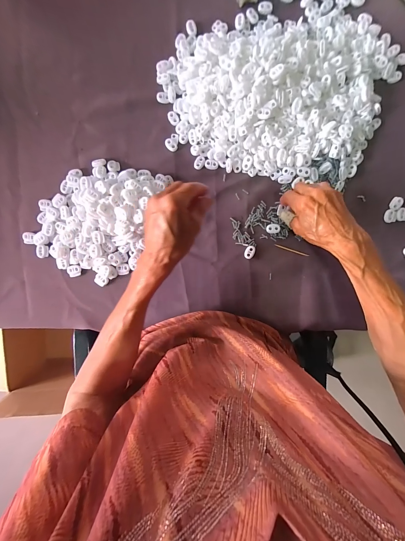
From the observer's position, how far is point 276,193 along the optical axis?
39.9 centimetres

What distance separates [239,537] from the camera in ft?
0.44

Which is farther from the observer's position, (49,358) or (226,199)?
(49,358)

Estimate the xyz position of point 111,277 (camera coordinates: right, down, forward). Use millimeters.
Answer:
(-153, 12, 394)

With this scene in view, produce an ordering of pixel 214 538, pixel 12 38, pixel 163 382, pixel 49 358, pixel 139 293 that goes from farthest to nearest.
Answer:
1. pixel 49 358
2. pixel 12 38
3. pixel 139 293
4. pixel 163 382
5. pixel 214 538

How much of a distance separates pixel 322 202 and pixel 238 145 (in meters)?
0.16

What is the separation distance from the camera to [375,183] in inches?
15.73

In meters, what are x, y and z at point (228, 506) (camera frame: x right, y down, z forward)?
(0.017, 0.153, 0.153)

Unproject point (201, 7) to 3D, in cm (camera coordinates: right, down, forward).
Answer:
(-0.2, -42.2, 37.9)

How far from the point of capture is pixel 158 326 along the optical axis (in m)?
0.39

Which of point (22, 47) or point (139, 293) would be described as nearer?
point (139, 293)

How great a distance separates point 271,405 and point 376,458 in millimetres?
94

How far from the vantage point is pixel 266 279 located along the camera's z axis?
0.41 metres

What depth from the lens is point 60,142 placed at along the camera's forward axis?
38.0 centimetres

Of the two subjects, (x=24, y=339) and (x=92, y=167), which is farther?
(x=24, y=339)

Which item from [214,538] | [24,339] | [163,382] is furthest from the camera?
[24,339]

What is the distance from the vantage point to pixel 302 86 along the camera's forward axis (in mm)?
359

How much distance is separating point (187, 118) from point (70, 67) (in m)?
0.20

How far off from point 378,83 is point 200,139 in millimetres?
309

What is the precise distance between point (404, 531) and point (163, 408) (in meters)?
0.19

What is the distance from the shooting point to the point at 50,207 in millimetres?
381

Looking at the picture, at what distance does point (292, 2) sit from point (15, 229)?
1.912 feet

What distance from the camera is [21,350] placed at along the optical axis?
791mm
